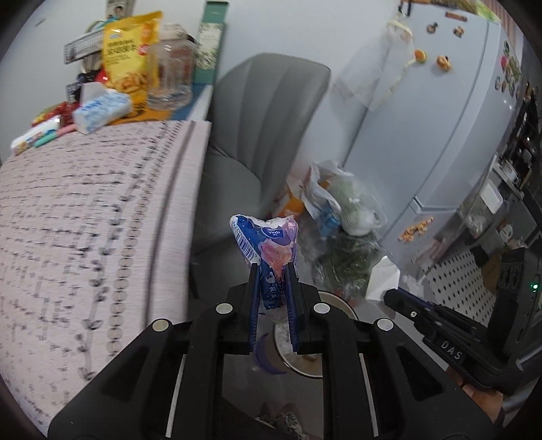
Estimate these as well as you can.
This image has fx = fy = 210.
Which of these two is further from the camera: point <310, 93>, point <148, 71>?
point <310, 93>

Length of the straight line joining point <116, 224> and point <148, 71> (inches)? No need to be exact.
16 inches

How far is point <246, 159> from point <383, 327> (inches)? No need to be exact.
32 inches

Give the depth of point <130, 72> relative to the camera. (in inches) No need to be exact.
15 inches

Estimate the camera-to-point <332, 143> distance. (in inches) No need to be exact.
40 inches

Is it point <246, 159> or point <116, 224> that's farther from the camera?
point <246, 159>

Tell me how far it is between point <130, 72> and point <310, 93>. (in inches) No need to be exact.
20 inches

